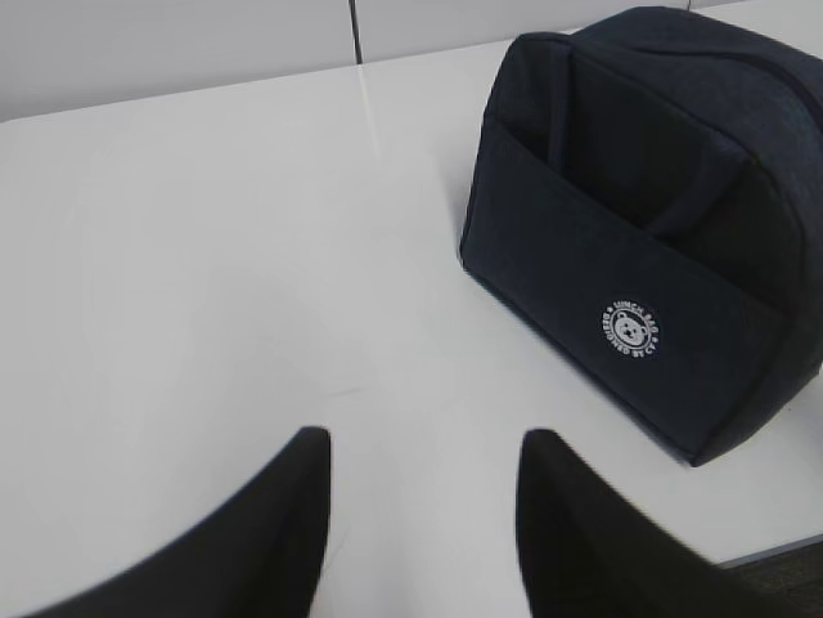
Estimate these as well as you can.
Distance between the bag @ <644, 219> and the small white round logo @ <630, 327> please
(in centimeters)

About 6.3 centimeters

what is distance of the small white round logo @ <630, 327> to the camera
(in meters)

About 0.349 meters

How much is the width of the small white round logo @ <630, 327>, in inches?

About 1.3 inches

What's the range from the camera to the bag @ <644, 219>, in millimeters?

About 319 millimeters

